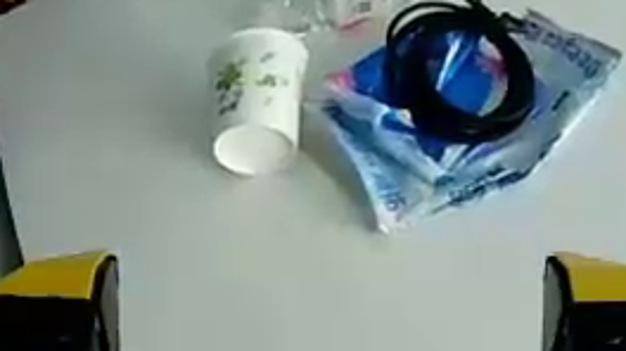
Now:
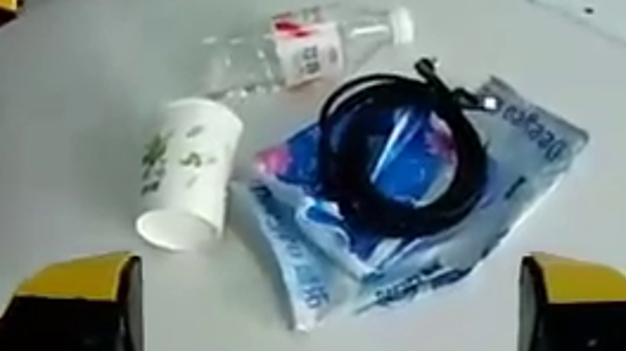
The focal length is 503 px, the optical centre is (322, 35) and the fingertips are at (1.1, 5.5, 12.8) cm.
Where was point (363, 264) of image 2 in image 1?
[436, 166]
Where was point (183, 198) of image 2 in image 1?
[262, 114]
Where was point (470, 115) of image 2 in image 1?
[516, 37]
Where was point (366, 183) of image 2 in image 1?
[432, 92]
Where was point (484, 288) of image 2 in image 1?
[543, 188]
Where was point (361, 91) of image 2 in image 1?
[417, 17]
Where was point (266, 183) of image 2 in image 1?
[338, 102]
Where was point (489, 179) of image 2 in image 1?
[536, 95]
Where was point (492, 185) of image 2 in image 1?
[539, 100]
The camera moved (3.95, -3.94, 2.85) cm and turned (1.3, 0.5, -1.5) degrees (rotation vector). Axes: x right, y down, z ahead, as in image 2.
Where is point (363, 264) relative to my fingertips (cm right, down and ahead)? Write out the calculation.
Match in image 1: (436, 166)
Lens distortion: too large to triangulate
Depth ≈ 25.3 cm
Right of the camera ≈ 2.3 cm
Down from the camera ≈ 12.5 cm
Offset = (right, down, depth) - fingertips = (2.3, 12.5, 25.3) - (1.1, 5.5, 12.8) = (1.2, 7.0, 12.5) cm
If I closed now, would that point be between the fingertips? no
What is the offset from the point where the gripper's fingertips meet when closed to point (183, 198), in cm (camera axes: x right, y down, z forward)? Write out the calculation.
Match in image 1: (262, 114)
Lens distortion: too large to triangulate
Depth ≈ 26.5 cm
Right of the camera ≈ -7.8 cm
Down from the camera ≈ 9.2 cm
Offset = (right, down, depth) - fingertips = (-7.8, 9.2, 26.5) - (1.1, 5.5, 12.8) = (-8.9, 3.7, 13.7) cm
If I closed now, would that point be between the fingertips? no
